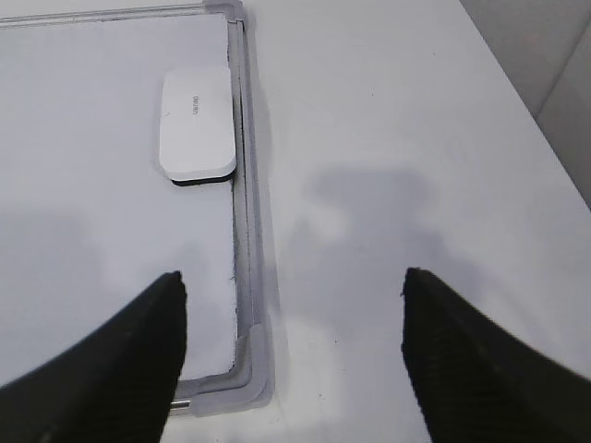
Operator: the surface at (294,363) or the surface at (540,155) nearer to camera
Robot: The surface at (294,363)
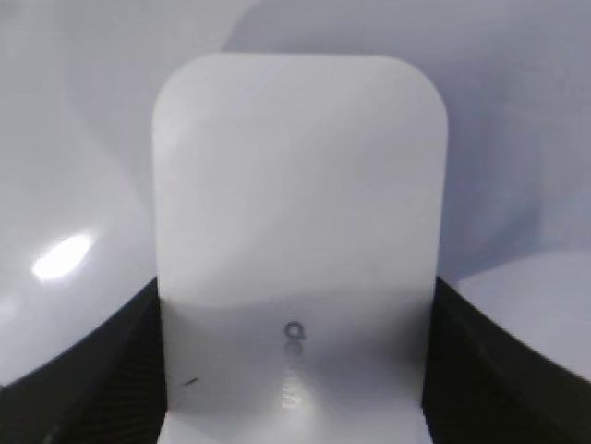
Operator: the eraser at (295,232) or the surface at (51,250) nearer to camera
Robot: The eraser at (295,232)
